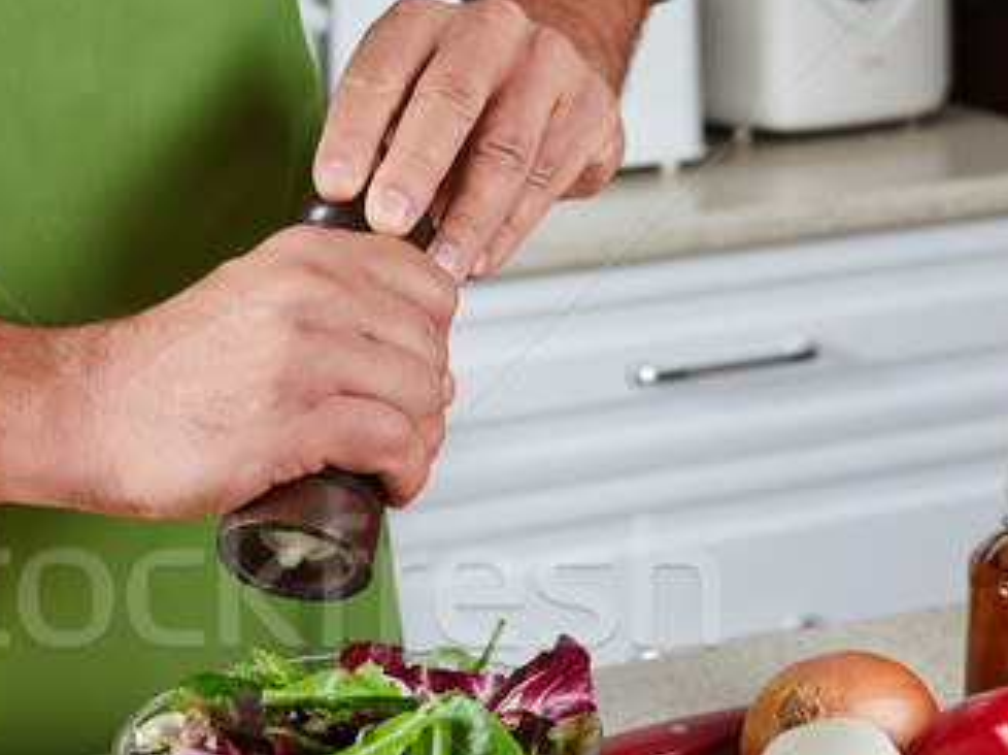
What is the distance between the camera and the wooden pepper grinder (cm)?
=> I'd estimate 127 centimetres.
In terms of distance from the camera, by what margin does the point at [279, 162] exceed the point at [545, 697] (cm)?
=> Just about 22 centimetres.
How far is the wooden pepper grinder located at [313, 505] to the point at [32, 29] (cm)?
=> They're about 27 centimetres apart.
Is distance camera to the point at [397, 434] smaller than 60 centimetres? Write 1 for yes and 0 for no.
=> 0
